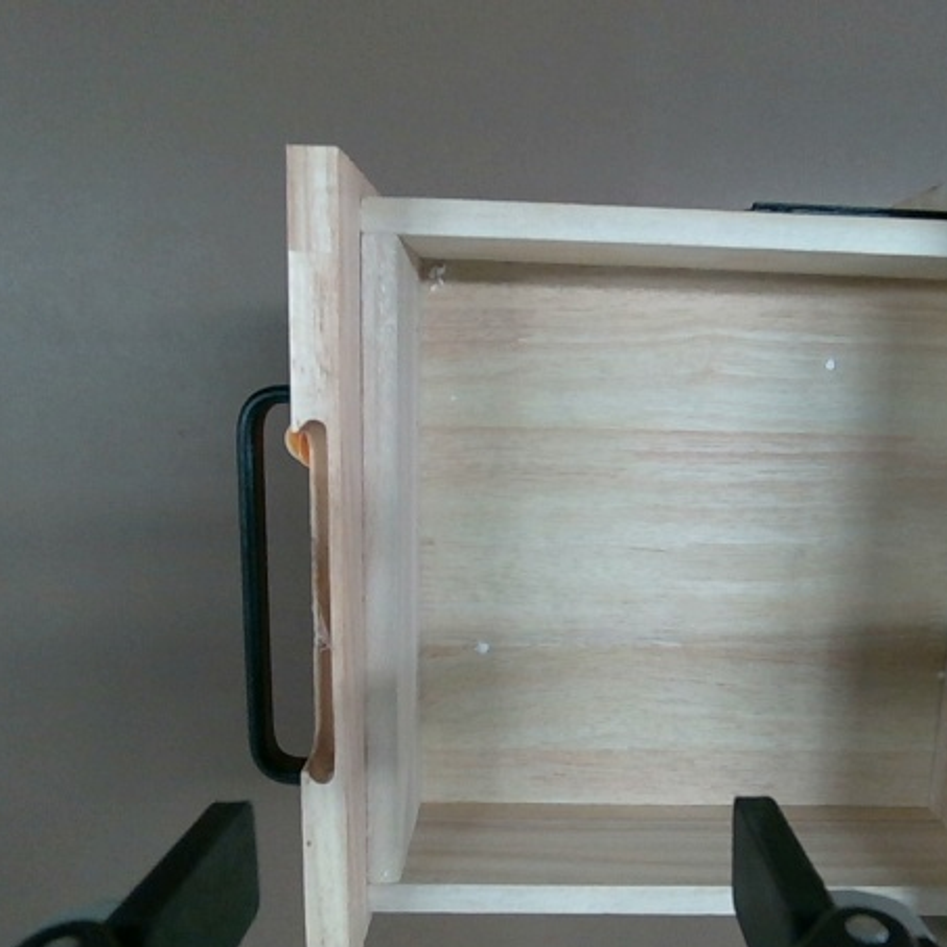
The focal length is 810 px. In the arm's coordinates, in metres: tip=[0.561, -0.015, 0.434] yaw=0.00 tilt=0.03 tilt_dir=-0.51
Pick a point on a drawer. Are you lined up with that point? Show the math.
Drawer: at (690, 588)
Going straight down, the gripper lands at: (507, 539)
Gap right in the image: about 0.087 m
Gap up in the image: about -0.026 m
Image right, in the arm's axes = (cos(yaw), sin(yaw)) = (cos(0.00), sin(0.00)) = (1.000, 0.000)
Image up, in the arm's axes = (-sin(yaw), cos(yaw)) = (0.000, 1.000)
Move = gap right * image right + gap up * image up = 0.087 * (1.000, 0.000) + (-0.026) * (0.000, 1.000) = (0.087, -0.026) m
Goal = tip + move = (0.561, -0.015) + (0.087, -0.026) = (0.648, -0.041) m
Length of the move = sqrt(0.087^2 + (-0.026)^2) = 0.091 m
Lined up (within 0.02 m)? 0.091 >= 0.02, so no
